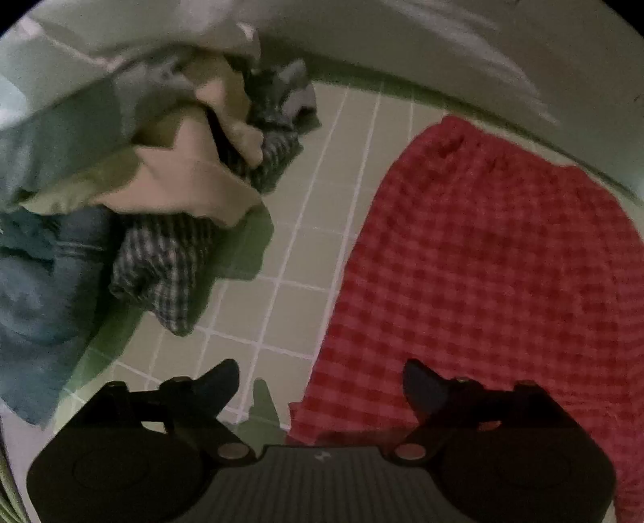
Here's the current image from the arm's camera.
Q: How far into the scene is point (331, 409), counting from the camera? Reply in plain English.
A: From the lens, point (331, 409) is about 16.9 cm away.
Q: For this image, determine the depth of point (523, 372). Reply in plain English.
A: Measured from the camera, point (523, 372) is 17.1 cm away.
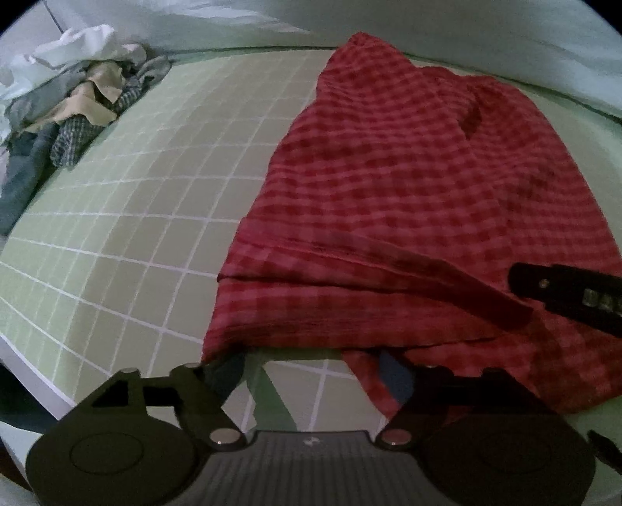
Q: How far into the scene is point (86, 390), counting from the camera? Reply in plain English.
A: From the lens, point (86, 390) is about 16.3 cm away.
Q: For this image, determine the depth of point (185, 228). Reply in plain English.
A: Measured from the camera, point (185, 228) is 21.6 cm away.
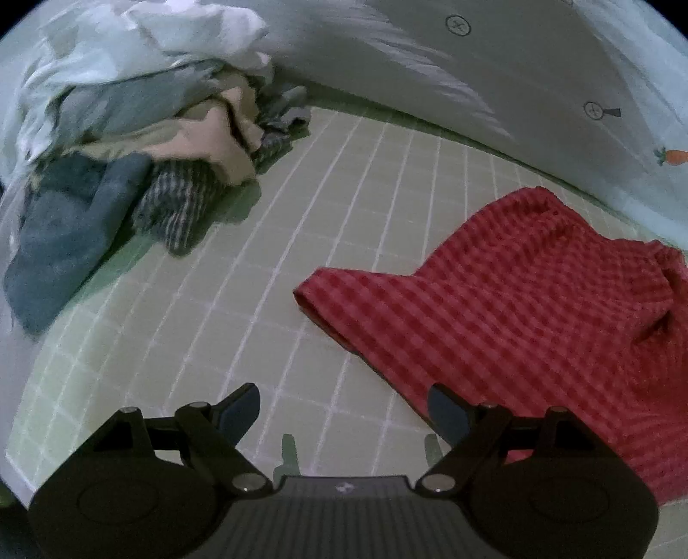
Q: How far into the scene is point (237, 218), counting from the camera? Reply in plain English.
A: From the lens, point (237, 218) is about 29.9 cm away.
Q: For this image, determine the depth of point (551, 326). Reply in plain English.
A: Measured from the camera, point (551, 326) is 24.4 cm away.
